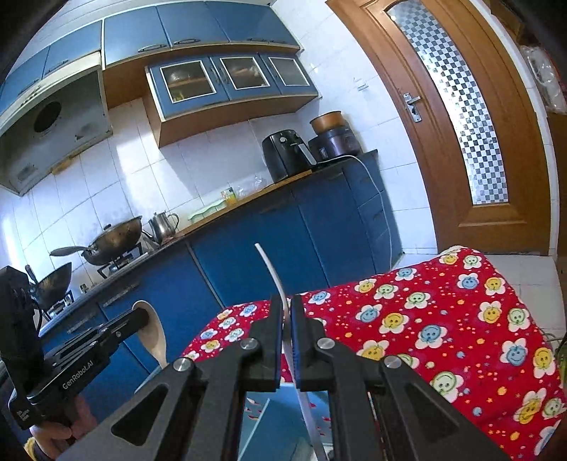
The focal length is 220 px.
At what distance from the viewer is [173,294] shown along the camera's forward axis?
2.067ft

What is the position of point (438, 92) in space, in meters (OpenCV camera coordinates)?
(0.824, -0.819, 0.716)

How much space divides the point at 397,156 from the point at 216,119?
3.656ft

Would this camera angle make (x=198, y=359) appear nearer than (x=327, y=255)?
Yes

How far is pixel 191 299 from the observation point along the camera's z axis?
66.4cm

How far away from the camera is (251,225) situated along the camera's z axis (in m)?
0.786

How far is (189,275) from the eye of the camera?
0.663 metres

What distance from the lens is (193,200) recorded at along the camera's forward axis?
114.0 cm

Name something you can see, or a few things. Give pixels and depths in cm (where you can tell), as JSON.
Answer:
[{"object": "blue holder", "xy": [262, 407]}, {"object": "wall tiles", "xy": [149, 170], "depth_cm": 98.9}, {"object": "white fork", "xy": [278, 281]}]

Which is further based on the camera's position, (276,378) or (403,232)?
(403,232)

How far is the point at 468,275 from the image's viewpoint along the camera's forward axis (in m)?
0.237

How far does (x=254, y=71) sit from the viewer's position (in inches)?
39.36

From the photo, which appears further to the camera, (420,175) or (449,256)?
(420,175)

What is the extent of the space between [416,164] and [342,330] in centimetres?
123.8

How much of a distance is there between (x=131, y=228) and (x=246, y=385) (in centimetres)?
87.7

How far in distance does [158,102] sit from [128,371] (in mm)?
1132

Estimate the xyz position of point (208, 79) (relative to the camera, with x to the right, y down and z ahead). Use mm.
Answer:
(-402, -880, 849)

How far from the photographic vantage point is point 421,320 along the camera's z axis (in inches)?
8.80
